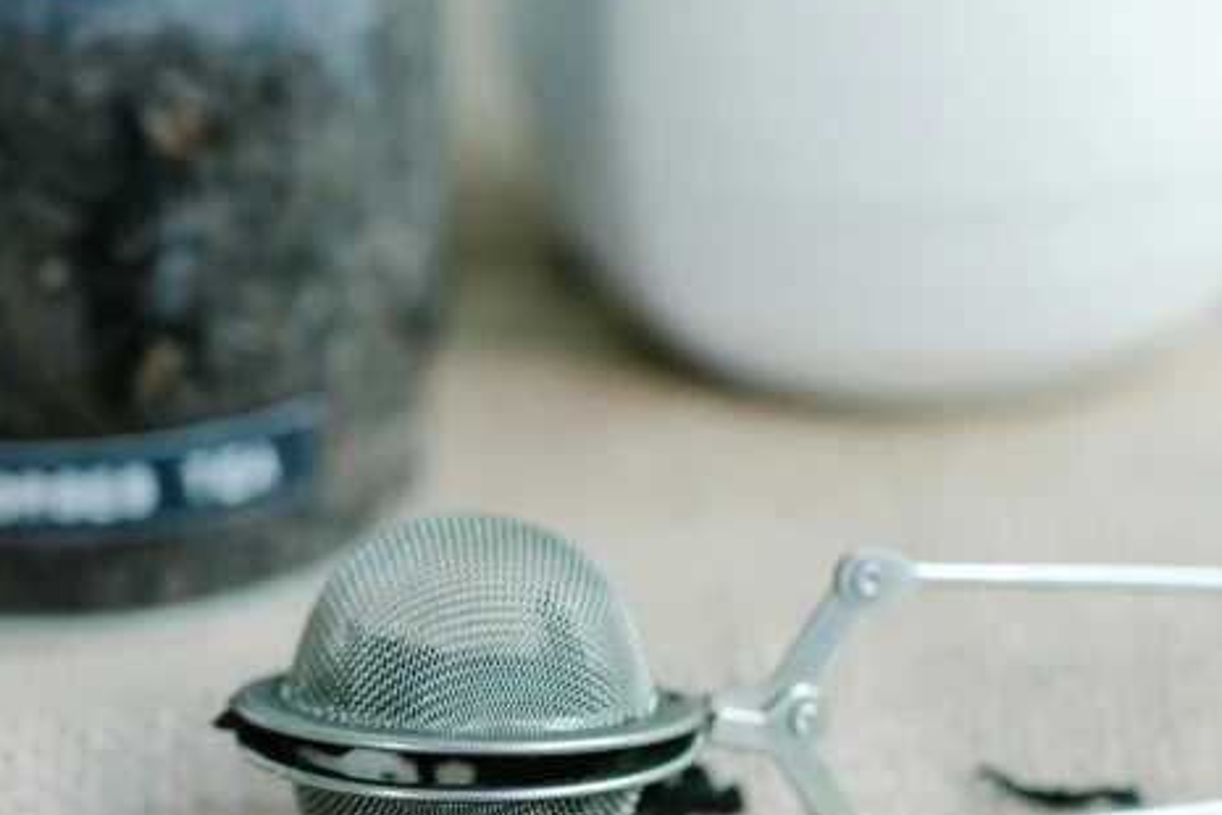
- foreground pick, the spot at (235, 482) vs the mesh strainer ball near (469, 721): mesh strainer ball near (469, 721)
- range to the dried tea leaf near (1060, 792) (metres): 0.544
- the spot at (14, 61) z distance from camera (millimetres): 549
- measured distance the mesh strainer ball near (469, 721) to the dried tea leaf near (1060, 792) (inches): 3.4
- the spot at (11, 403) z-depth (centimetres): 56.4
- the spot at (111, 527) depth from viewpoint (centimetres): 57.2
